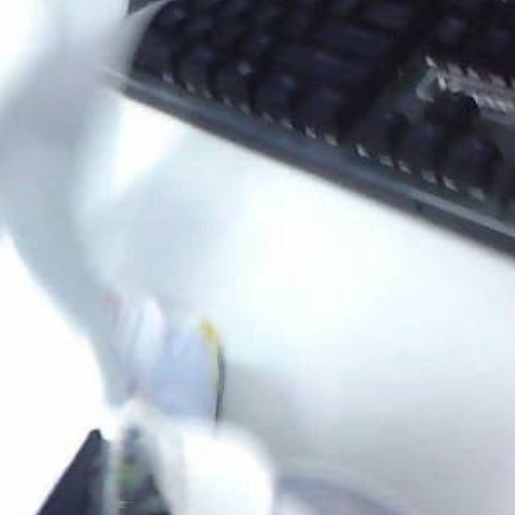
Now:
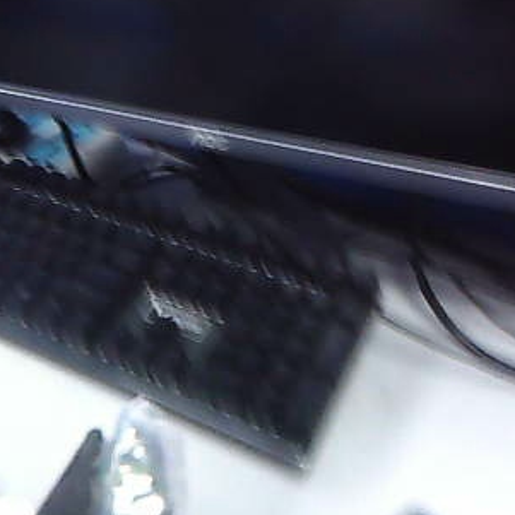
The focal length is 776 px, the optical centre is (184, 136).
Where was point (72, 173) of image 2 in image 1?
out of view
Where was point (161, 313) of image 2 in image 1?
[446, 87]
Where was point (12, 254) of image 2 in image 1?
[226, 18]
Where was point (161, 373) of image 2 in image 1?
[456, 173]
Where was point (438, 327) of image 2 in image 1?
out of view
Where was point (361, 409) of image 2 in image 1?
out of view
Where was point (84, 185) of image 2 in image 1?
out of view
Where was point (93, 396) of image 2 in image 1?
[347, 203]
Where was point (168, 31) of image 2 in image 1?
out of view
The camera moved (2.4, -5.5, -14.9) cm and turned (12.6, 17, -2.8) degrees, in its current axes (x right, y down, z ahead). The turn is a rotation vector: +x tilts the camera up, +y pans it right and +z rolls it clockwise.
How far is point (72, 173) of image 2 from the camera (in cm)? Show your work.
Match in image 1: out of view, so can't triangulate
Estimated depth: about 62.0 cm
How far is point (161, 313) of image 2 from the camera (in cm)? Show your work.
Match in image 1: (446, 87)
Lens distortion: small
Corrected for the turn = (446, 87) rotated by (-12.6, -17, 2.8) degrees = (205, 265)
Shift in y = 265 - 313 = -48 px
Pixels from centre = 265 - 136 = 129 px
Depth = (focal length * move down - pixels from centre * move ahead) / shift = (776 * (-5.5) - 129 * (-14.9)) / (-48) = (-4268 - (-1922.1)) / (-48) = -2345.9 / (-48) = 48.9 cm
